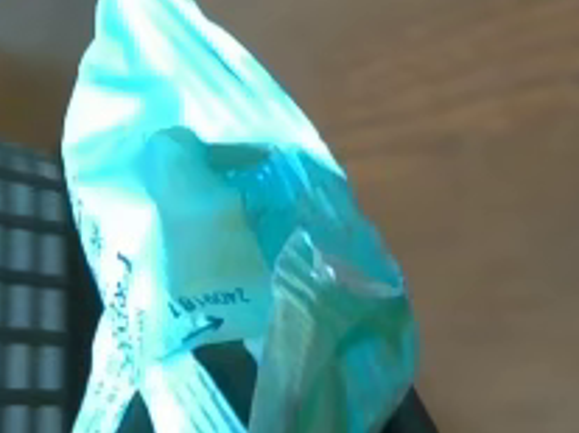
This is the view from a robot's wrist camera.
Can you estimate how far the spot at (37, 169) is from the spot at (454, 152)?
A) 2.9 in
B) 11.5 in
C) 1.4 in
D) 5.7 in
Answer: B)
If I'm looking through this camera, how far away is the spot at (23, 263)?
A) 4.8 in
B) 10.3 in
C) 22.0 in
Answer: C)
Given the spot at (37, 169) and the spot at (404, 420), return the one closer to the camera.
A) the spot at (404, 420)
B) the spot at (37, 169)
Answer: A)
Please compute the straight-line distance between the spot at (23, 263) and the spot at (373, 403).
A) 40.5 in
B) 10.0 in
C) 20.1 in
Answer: C)
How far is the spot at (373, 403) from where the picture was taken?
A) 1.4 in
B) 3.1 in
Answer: B)
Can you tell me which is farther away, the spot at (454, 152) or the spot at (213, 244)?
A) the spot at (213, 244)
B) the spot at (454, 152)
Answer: B)
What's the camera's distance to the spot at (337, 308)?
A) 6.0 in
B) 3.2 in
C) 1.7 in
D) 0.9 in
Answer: B)
